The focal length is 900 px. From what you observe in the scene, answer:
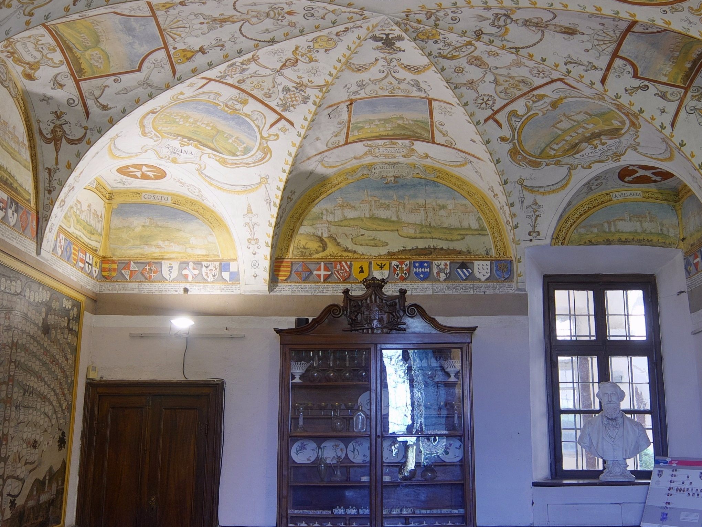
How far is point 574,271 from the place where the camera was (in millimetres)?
10443

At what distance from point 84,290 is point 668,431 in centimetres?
656

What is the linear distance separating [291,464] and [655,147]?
4899 millimetres

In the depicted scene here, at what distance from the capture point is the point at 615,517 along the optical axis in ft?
31.0

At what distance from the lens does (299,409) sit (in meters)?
9.56

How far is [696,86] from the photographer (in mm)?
7704

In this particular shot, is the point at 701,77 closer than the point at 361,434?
Yes

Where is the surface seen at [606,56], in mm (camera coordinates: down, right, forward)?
(-1759, 2177, 7443)

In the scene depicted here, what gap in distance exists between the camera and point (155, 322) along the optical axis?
10.1 m

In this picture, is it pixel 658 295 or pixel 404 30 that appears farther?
pixel 658 295

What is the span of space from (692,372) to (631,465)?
47.9 inches

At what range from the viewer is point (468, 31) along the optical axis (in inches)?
290

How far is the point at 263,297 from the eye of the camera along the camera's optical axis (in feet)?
33.4

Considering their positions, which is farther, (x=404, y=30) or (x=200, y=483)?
(x=200, y=483)

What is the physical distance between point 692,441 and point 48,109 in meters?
7.39

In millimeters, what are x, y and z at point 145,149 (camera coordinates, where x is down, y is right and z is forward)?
(-1173, -2092, 9292)

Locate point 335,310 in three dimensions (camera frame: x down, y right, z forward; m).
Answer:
(0.49, -0.15, 9.54)

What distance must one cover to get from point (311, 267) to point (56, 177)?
9.97 feet

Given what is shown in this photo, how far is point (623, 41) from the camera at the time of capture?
719 cm

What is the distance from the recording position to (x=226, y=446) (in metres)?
9.80

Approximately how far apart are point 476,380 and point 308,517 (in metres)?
2.32
